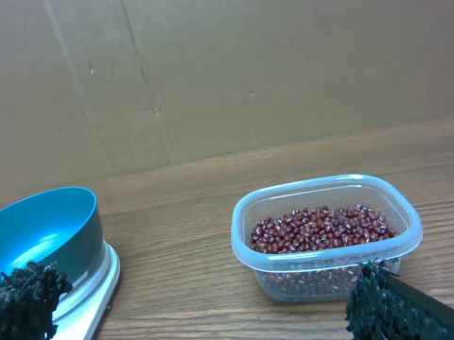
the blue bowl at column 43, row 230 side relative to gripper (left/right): left
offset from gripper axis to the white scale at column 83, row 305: left by 12.9 centimetres; down by 18.7 centimetres
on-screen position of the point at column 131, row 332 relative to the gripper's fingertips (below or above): below
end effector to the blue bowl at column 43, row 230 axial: 25.7 centimetres
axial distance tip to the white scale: 15.4 centimetres
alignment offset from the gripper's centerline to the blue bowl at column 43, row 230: left by 21.8 centimetres; down by 16.9 centimetres
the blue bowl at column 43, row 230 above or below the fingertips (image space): above
